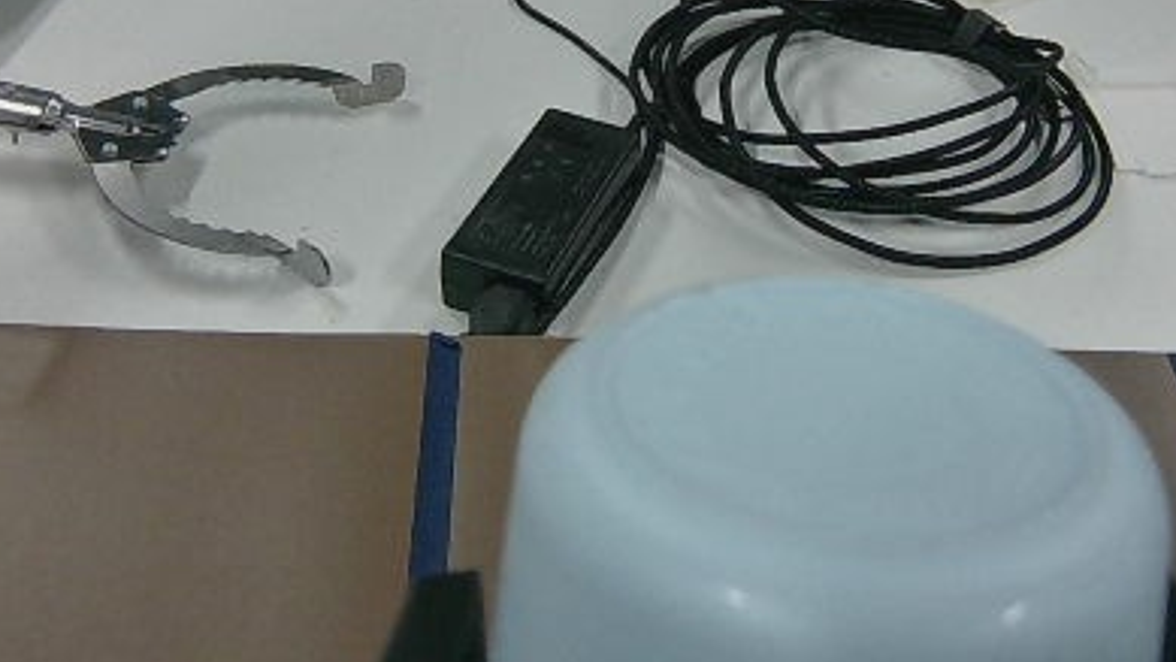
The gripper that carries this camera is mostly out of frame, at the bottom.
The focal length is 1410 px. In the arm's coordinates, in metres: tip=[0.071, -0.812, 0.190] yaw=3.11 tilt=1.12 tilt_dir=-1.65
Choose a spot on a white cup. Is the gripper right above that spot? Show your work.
White cup: pixel (835, 584)
Spot straight below the gripper: (786, 636)
Error right in the image ≈ -0.004 m
Error up in the image ≈ -0.033 m (measured in the arm's xy plane; from this camera angle, the point appears above the landing spot)
Image right, in the arm's axes = (cos(yaw), sin(yaw)) = (cos(3.11), sin(3.11)) = (-1.000, 0.032)
Image up, in the arm's axes = (-sin(yaw), cos(yaw)) = (-0.032, -1.000)
Move = error right × image right + error up × image up = -0.004 × (-1.000, 0.032) + (-0.033) × (-0.032, -1.000) = (0.005, 0.033) m
New position = tip + move = (0.071, -0.812) + (0.005, 0.033) = (0.076, -0.779) m
Distance to move = √(0.005² + 0.033²) = 0.033 m
Lined up (within 0.02 m)? 0.033 ≥ 0.02, so no
